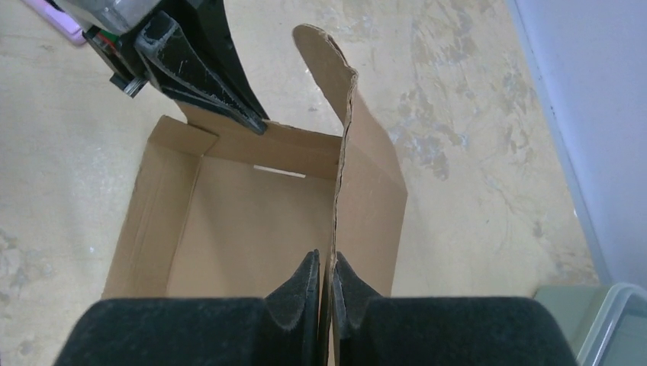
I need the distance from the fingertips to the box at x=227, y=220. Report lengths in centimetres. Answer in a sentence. The Euclidean distance from the gripper fingertips to the box at x=227, y=220 is 26.0 centimetres.
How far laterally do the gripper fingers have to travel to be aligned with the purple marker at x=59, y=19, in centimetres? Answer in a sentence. The lateral shift required before the jaws line up with the purple marker at x=59, y=19 is 29.8 centimetres left.
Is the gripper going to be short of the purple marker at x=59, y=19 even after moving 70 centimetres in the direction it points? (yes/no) No
